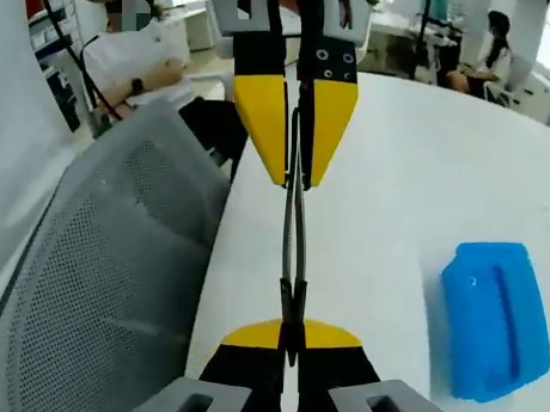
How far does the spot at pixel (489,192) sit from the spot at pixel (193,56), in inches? Around 166.5 inches, point to point.
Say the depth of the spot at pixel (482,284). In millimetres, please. It's 219 millimetres away.
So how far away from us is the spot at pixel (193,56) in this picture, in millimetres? Approximately 3389 millimetres.
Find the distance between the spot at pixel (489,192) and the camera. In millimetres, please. It's 314 millimetres away.
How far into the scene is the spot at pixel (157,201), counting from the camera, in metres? Roughly 0.272 metres.
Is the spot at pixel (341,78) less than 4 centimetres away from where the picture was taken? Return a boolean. false
